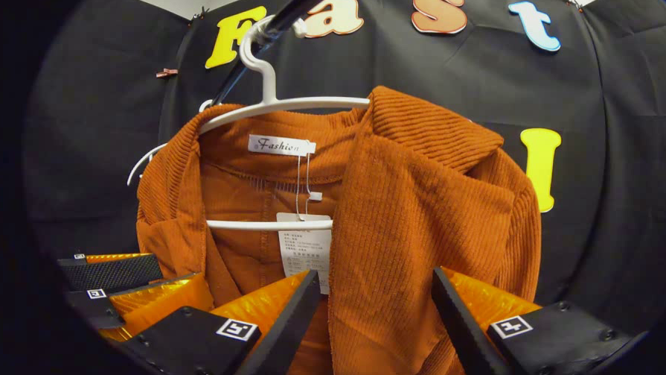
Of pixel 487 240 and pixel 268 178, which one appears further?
pixel 268 178

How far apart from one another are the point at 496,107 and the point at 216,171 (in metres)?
0.70

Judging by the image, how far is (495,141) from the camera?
0.447 feet

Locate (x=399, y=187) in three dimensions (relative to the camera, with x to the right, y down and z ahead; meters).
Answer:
(0.041, 0.000, 0.143)

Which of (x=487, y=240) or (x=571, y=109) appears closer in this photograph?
(x=487, y=240)

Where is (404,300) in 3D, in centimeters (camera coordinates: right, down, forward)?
(4.4, 8.9, 14.0)

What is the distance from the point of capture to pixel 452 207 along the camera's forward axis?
5.18 inches

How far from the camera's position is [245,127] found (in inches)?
7.26

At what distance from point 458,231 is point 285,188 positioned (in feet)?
0.46

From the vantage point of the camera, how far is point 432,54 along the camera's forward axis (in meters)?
0.56

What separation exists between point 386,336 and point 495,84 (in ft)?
2.43

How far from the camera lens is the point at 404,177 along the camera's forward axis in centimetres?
14.2

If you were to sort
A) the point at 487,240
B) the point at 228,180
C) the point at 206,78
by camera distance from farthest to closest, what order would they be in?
the point at 206,78 > the point at 228,180 > the point at 487,240

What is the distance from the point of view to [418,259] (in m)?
0.14

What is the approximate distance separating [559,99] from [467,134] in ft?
2.40

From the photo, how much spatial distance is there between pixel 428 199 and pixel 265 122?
5.65 inches

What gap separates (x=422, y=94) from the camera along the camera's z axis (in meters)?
0.59

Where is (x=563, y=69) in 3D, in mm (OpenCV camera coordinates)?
(762, -436, 403)

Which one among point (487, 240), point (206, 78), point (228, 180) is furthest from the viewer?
point (206, 78)

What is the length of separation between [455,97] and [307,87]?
458 millimetres

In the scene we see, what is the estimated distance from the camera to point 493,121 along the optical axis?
53.2cm

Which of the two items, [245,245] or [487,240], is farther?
[245,245]

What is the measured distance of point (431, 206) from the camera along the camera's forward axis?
0.14m
